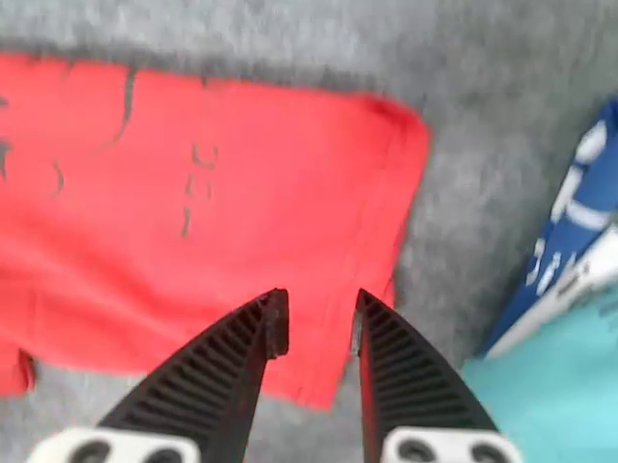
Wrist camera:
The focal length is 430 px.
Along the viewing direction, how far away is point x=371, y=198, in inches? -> That's 7.6 inches.
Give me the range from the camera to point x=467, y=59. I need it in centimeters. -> I'd say 16.8 centimeters.
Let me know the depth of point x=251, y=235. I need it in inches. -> 8.0 inches, roughly.
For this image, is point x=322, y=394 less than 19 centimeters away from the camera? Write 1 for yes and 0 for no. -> 0
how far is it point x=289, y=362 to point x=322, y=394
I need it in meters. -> 0.028 meters or so.
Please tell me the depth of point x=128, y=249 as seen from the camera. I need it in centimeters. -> Estimated at 20.7 centimeters.
